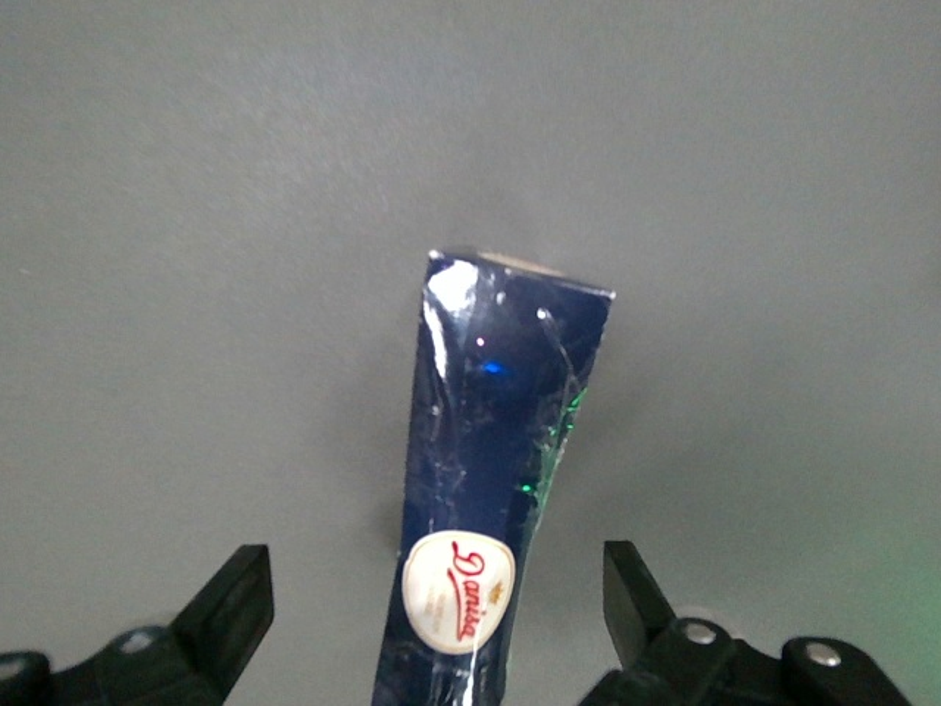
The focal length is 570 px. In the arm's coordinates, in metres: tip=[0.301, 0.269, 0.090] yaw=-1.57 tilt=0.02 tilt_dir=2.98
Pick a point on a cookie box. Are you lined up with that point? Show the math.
Cookie box: at (494, 484)
Going straight down, the gripper lands at: (432, 543)
Error right in the image ≈ 0.018 m
Error up in the image ≈ 0.022 m
Image right, in the arm's axes = (cos(yaw), sin(yaw)) = (cos(-1.57), sin(-1.57)) = (0.001, -1.000)
Image up, in the arm's axes = (-sin(yaw), cos(yaw)) = (1.000, 0.001)
Move = error right * image right + error up * image up = 0.018 * (0.001, -1.000) + 0.022 * (1.000, 0.001) = (0.022, -0.018) m
Goal = tip + move = (0.301, 0.269) + (0.022, -0.018) = (0.323, 0.251) m
Length of the move = sqrt(0.022^2 + (-0.018)^2) = 0.028 m
Lined up (within 0.02 m)? 0.028 >= 0.02, so no
